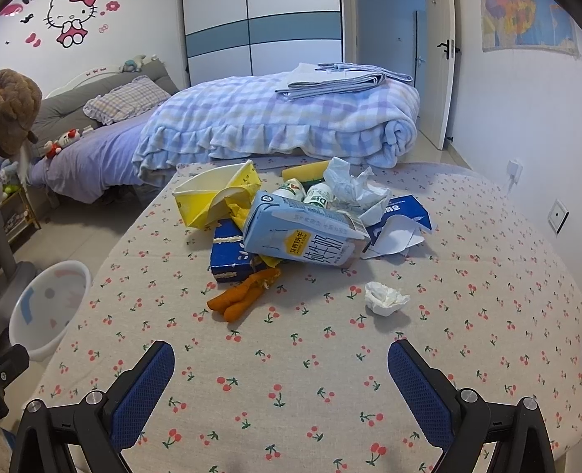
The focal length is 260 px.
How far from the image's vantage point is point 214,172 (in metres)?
0.35

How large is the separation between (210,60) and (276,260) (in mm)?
2866

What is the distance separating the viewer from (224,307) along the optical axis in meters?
0.22

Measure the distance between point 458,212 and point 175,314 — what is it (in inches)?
17.93

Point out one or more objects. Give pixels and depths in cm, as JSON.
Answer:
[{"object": "table", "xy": [488, 310], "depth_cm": 21.8}, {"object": "carton", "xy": [302, 237], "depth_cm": 23.8}, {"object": "blue box", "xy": [227, 256], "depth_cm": 26.0}, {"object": "bed", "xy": [273, 119], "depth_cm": 46.0}]

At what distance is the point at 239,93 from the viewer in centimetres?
51.2

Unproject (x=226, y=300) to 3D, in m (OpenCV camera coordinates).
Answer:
(-0.059, 0.058, 0.223)

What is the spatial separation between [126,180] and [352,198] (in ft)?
2.69

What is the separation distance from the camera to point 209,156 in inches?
20.14

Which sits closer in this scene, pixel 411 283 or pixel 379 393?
pixel 379 393

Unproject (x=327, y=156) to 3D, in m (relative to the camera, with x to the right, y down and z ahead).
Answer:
(0.069, -0.152, 0.467)

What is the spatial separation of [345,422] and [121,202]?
1383 mm

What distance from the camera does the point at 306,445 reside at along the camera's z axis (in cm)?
13.3

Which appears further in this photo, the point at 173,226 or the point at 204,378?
the point at 173,226

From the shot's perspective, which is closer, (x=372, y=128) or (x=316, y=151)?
(x=372, y=128)

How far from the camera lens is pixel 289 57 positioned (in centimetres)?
198.7

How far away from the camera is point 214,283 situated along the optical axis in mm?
263

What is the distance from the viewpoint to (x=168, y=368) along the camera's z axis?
9.1cm
